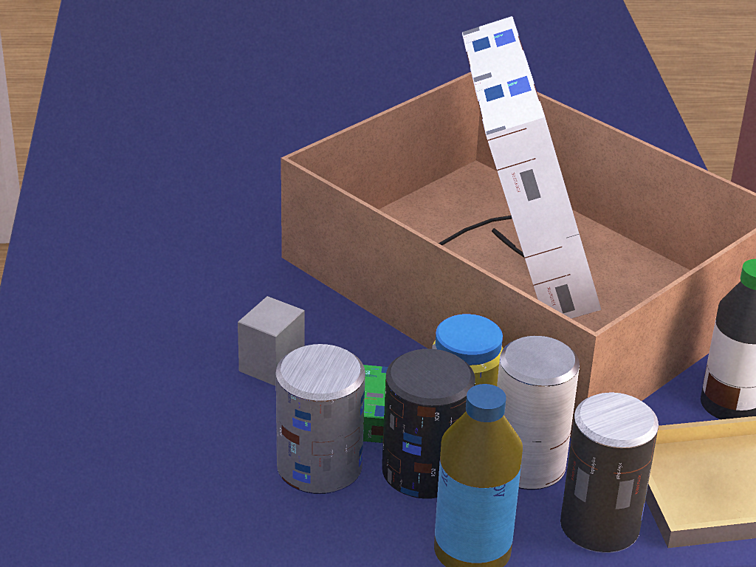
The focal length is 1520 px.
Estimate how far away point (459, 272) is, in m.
1.385
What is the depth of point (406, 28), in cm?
204.0
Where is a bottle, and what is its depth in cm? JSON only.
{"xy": [478, 483], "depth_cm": 116.4}
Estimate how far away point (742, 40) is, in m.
3.441
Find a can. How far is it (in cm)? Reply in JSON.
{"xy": [540, 404], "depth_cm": 124.6}
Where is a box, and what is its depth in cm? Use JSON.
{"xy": [529, 169], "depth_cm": 133.5}
